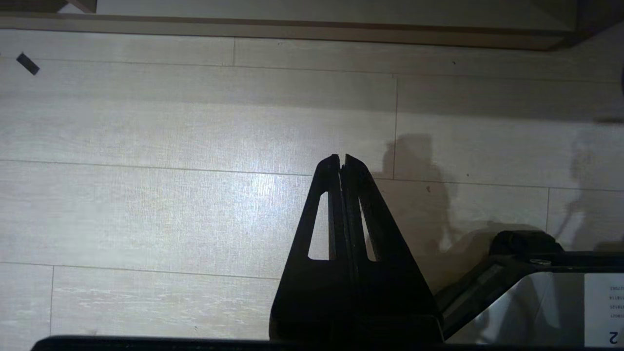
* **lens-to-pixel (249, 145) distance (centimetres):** 58.9
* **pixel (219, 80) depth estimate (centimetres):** 58.9
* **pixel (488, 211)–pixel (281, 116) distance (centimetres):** 41.9
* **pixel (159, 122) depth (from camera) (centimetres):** 59.2
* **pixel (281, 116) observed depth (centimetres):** 58.8
